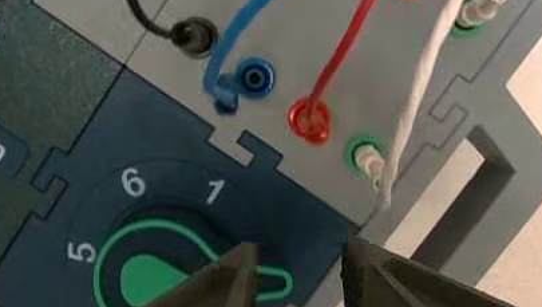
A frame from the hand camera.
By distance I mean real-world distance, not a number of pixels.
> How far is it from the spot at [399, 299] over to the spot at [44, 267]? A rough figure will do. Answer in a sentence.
It's about 146mm.
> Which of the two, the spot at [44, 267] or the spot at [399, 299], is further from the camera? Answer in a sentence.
I'd go with the spot at [44, 267].
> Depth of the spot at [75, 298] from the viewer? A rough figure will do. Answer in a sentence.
I'd say 203mm.
